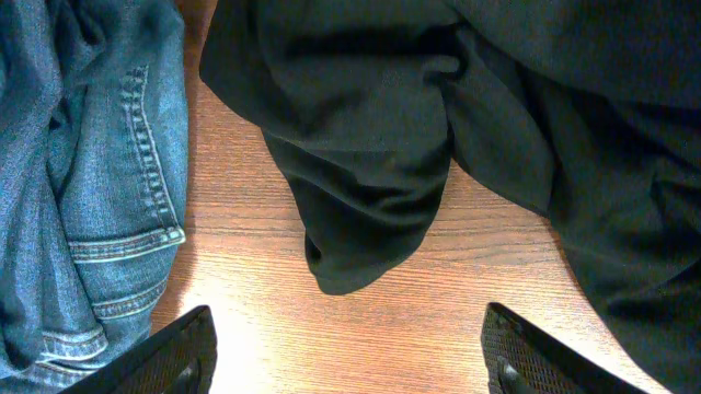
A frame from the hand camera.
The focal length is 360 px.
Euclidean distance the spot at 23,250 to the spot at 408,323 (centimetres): 22.3
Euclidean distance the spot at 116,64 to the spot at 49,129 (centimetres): 4.9
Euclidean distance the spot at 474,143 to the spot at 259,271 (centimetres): 16.1
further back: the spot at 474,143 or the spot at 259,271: spot at 259,271
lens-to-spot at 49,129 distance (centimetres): 18.6
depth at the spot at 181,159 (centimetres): 22.9
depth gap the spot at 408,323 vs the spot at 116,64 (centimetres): 4.7
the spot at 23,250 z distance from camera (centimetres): 18.5
